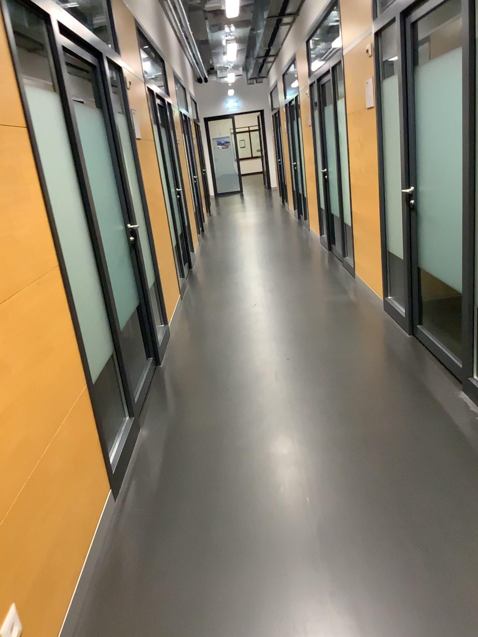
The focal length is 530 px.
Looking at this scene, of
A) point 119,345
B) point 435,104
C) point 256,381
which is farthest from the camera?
point 119,345

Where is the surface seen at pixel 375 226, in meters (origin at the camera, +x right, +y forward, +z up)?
(1.13, 4.33, 0.69)

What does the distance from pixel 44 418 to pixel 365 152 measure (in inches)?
137

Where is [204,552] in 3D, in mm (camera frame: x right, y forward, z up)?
(-125, 1967, -894)

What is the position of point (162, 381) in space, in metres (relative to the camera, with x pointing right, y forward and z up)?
(-0.50, 3.51, -0.46)

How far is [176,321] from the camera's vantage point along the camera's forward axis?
15.5 ft

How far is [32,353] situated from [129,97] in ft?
9.30

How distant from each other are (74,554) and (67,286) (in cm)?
99

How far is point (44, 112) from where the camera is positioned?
6.94 feet

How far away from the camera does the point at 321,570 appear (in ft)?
5.95

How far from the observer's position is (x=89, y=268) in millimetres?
2510

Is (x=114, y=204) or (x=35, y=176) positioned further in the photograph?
(x=114, y=204)

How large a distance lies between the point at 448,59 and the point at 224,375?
2184mm

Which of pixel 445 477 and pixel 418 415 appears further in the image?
pixel 418 415

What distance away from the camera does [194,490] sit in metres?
2.34

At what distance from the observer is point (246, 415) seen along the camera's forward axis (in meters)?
2.93

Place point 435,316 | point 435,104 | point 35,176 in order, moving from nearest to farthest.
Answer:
point 35,176, point 435,104, point 435,316

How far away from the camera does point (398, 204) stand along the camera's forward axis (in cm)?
358

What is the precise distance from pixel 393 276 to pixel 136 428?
221cm

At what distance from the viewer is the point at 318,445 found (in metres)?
2.55

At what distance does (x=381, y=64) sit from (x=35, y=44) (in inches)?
99.5

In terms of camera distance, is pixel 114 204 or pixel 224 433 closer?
pixel 224 433

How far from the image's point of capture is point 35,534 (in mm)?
1548
